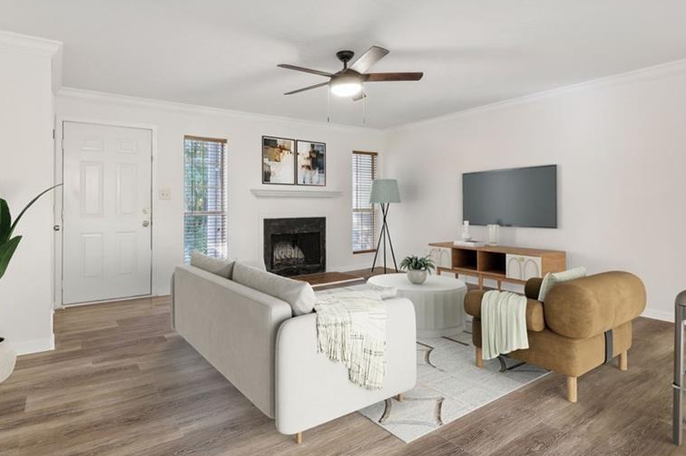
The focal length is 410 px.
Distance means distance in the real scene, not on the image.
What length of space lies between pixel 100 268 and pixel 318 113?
3518 millimetres

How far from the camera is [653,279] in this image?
4.37 m

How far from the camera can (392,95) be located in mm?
5013

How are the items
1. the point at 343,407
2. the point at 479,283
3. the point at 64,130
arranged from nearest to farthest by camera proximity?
1. the point at 343,407
2. the point at 64,130
3. the point at 479,283

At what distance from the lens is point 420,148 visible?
6707mm

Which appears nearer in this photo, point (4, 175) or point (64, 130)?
point (4, 175)

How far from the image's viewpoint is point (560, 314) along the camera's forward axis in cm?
252

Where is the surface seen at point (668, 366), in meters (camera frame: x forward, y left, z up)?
(3.11, -2.28, -0.97)

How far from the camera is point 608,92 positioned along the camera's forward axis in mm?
4581

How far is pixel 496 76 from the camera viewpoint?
173 inches

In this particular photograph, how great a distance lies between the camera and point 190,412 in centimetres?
232

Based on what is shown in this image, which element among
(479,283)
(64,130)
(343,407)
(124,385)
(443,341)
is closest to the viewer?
(343,407)

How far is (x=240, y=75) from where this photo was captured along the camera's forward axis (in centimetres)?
408

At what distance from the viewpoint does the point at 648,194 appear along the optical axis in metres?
4.38

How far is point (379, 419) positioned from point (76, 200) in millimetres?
4139

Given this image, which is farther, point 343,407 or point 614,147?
point 614,147

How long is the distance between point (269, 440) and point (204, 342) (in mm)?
978

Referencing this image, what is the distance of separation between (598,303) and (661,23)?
2260 mm

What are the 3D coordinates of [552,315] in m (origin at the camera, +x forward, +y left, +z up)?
(2.58, -1.24, -0.52)

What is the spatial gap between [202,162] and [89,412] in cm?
379

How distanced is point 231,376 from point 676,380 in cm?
227

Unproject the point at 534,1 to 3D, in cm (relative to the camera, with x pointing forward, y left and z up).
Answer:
(278, -125, 150)
